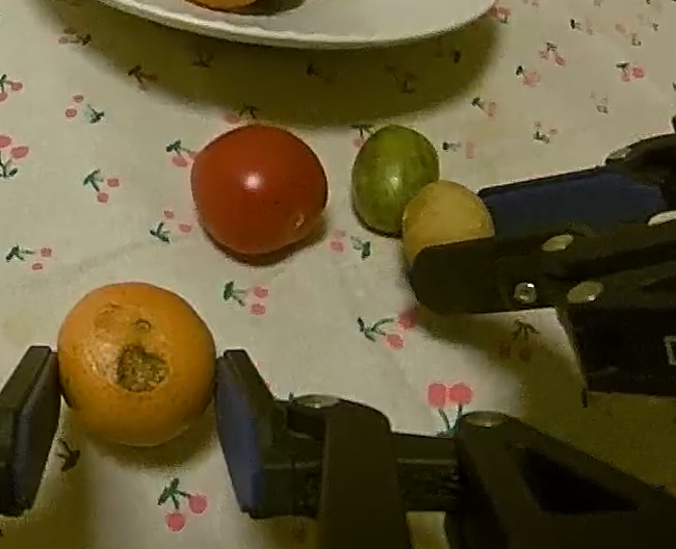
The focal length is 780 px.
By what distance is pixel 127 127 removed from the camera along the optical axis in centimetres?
23.9

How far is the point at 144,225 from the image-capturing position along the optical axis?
216mm

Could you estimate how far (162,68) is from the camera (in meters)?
0.27

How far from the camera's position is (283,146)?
210mm

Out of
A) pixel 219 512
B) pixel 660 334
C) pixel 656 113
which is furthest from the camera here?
pixel 656 113

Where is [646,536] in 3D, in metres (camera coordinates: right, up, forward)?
(0.034, -0.028, 0.074)

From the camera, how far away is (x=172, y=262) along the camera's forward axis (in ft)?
0.69

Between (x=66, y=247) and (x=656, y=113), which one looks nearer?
(x=66, y=247)

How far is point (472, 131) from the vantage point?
281mm

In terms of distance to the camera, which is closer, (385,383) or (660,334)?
(660,334)

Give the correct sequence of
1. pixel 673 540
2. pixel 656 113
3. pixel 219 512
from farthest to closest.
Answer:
pixel 656 113 → pixel 219 512 → pixel 673 540

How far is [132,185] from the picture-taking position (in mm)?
225

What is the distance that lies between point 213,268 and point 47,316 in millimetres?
48

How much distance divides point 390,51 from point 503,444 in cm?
23.3

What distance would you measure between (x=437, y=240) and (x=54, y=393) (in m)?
0.10

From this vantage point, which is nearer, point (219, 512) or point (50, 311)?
point (219, 512)

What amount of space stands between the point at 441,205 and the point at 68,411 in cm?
10.8

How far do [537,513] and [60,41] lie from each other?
241 millimetres

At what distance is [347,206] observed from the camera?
242mm

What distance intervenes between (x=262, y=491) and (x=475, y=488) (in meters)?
0.03

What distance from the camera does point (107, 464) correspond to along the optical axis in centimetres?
17.1

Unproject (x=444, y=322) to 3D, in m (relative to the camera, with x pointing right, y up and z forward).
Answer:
(0.031, -0.014, 0.220)

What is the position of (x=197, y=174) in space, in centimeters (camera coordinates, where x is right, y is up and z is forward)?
(-3.8, 2.7, 20.8)
